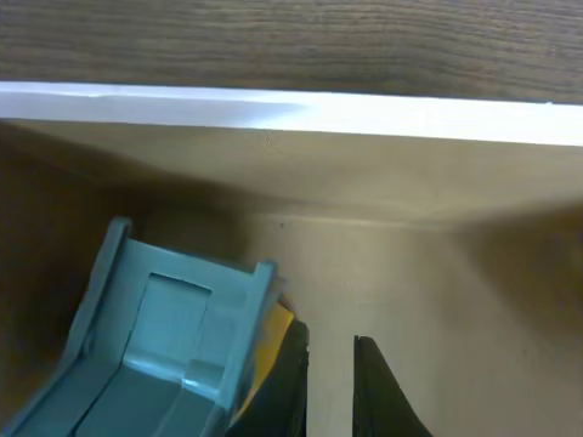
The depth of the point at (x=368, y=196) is 12.5 centimetres.
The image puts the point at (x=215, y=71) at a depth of 19.1 centimetres.
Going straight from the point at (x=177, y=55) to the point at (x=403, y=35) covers 10.9 centimetres.
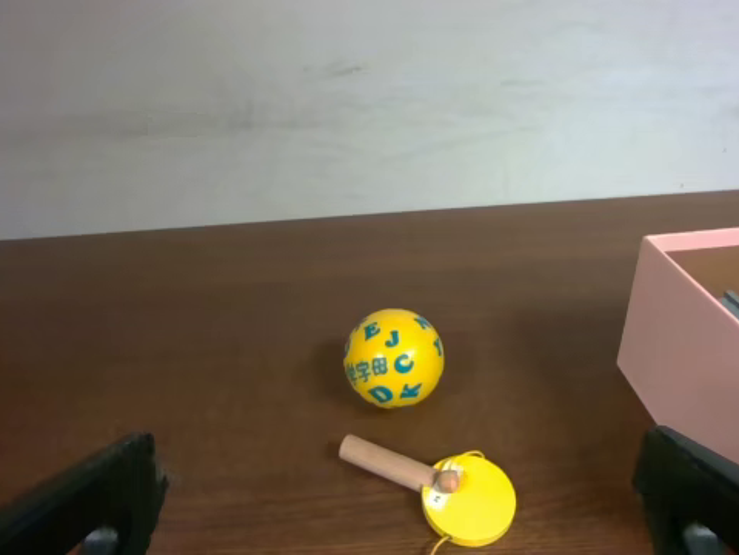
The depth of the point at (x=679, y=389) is 27.6 centimetres.
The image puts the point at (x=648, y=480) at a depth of 8.8 centimetres.
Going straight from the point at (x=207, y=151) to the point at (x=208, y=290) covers 18.4 centimetres.
